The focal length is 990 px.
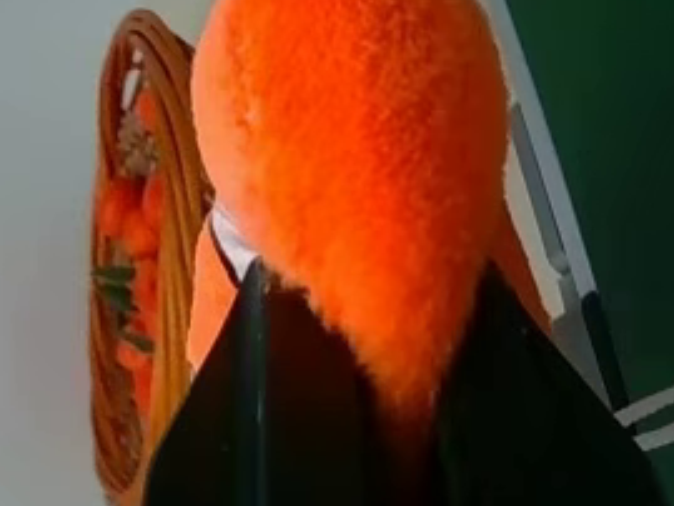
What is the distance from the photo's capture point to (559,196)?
19.1cm

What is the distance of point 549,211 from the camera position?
194 millimetres

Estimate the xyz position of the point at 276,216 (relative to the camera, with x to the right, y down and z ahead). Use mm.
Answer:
(-4, -3, 72)

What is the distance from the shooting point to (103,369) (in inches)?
25.04

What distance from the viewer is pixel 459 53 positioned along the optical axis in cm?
7.5

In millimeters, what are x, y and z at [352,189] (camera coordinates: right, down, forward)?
(1, -5, 71)

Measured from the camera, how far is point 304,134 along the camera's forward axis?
0.072 m

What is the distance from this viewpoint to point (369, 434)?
0.069 m

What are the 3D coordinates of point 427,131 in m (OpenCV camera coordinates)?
(0.006, -0.009, 0.072)

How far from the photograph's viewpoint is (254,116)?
0.239ft

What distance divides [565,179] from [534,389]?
12.7cm

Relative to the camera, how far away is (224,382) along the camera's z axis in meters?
0.069

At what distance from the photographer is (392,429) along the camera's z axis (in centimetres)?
7.0

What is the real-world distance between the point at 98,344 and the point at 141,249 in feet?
0.359
